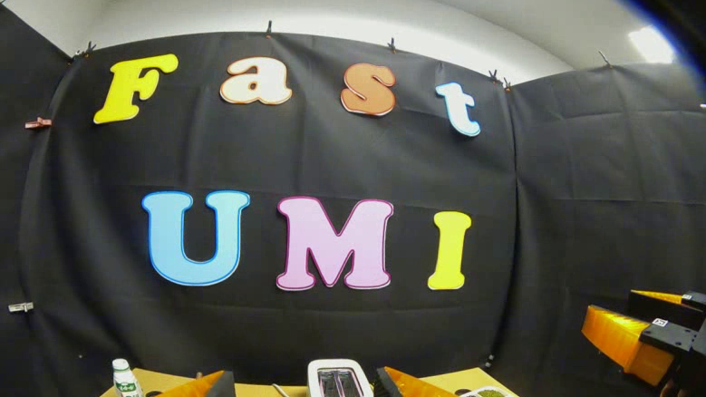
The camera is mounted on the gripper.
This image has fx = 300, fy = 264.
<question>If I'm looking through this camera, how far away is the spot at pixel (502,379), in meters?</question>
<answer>It's roughly 0.791 meters from the lens.</answer>
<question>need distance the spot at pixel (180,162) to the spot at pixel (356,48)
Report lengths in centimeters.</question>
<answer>I'd say 83.4 centimeters.</answer>
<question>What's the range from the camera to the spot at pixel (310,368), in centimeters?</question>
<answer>Estimated at 52.7 centimeters.</answer>
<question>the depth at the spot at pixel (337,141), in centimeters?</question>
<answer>Maybe 93.3 centimeters.</answer>
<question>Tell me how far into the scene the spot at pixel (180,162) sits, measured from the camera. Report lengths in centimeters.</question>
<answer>About 78.7 centimeters.</answer>
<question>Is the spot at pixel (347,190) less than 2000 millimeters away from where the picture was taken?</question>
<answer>yep</answer>
